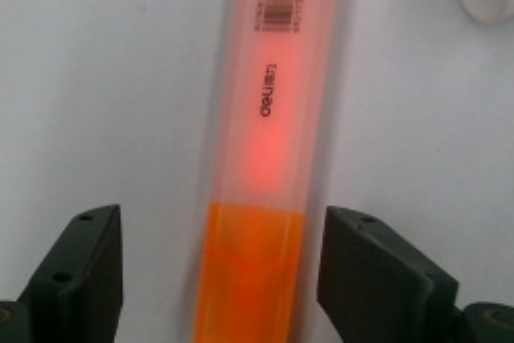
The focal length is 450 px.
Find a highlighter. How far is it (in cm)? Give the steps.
Position in the image: (263, 183)
Edges: (214, 167), (309, 179)
Apparent size = √((309 − 214)² + (179 − 167)²) = 96 px
Physical size ≈ 2.4 cm
Distance = focal length × physical size / apparent size = 450 × 2.4 / 96 = 11.2 cm
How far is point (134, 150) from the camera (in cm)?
13.2
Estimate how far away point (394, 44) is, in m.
0.114
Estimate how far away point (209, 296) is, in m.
0.116
